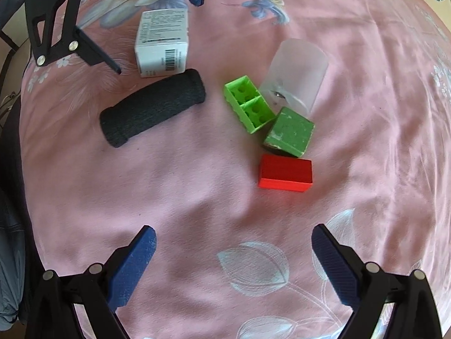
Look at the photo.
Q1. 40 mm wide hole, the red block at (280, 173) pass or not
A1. Yes

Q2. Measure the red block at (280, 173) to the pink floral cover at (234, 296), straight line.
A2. About 105 mm apart.

